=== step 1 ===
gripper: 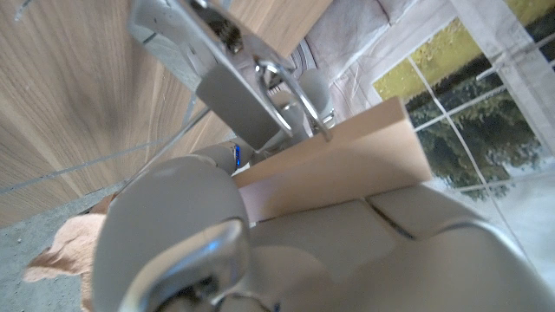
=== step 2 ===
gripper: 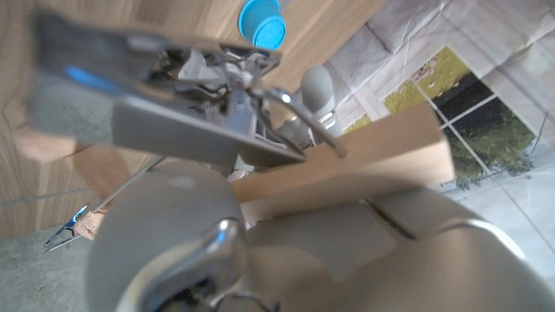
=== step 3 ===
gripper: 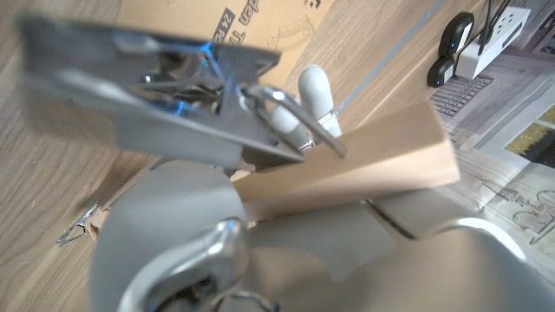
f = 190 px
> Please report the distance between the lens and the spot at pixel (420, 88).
50.1 centimeters
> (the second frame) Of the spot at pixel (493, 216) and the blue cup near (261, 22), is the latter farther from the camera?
no
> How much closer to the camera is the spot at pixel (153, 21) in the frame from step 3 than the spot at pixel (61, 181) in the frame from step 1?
30.9 centimeters
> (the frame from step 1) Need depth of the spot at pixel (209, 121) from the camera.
62.3 centimeters
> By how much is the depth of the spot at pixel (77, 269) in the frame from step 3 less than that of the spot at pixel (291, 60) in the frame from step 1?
24.6 centimeters
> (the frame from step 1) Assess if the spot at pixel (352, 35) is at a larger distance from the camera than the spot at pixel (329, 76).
no
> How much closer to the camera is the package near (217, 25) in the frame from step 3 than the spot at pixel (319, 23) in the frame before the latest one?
24.9 centimeters
